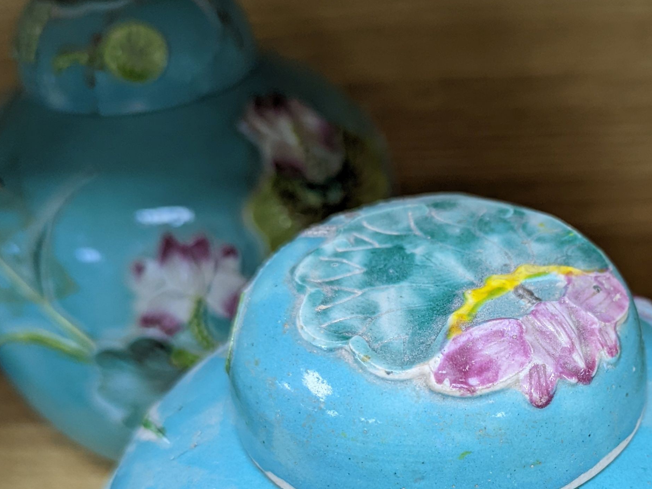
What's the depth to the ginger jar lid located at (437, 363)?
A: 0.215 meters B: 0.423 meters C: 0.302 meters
B
